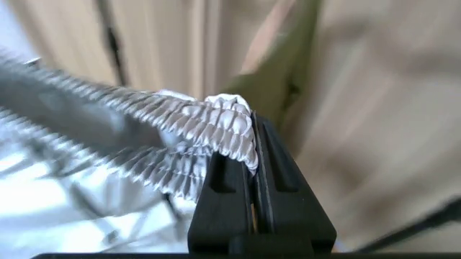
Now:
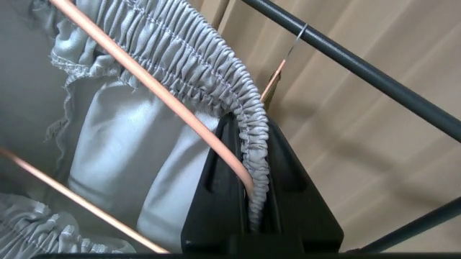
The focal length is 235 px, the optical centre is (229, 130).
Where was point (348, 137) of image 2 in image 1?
[423, 46]
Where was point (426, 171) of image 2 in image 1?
out of view
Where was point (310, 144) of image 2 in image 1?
[368, 71]
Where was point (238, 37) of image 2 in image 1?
out of view
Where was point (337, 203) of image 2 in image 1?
[417, 134]
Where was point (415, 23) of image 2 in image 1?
out of view
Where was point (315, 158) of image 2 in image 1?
[377, 87]
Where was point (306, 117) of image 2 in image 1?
[355, 37]
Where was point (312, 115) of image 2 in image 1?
[363, 31]
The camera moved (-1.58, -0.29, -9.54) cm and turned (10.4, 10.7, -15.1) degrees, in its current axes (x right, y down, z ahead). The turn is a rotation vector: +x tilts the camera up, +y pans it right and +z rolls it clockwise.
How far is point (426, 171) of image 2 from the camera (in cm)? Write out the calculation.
In image 1: out of view, so can't triangulate
Depth by eye ≈ 51.5 cm
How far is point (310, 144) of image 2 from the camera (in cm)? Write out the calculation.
In image 1: (368, 71)
Lens distortion: small
With the camera's turn undone = (368, 71) rotated by (-10.4, -10.7, 15.1) degrees = (317, 146)
Shift in x = 317 − 310 = 7 px, too small to triangulate
Depth by eye ≈ 62.6 cm
